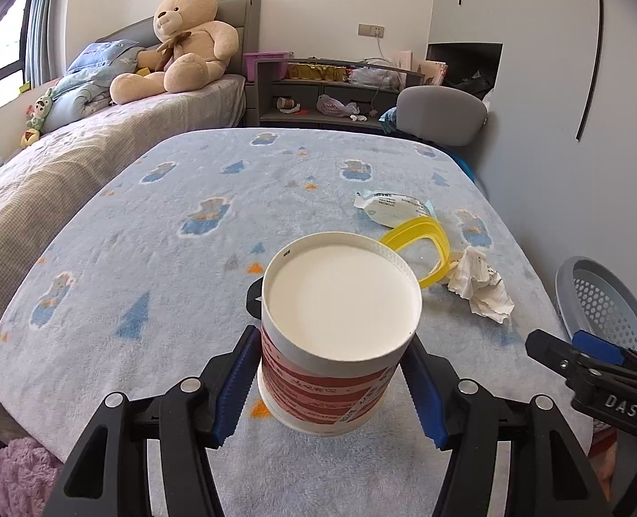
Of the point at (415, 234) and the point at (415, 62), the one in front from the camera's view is the point at (415, 234).
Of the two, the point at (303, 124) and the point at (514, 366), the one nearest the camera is the point at (514, 366).
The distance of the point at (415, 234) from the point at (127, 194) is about 17 inches.
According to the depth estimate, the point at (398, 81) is 53 inches from the camera.
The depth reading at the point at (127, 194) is 14 inches.
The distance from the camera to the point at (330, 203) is 14 inches.
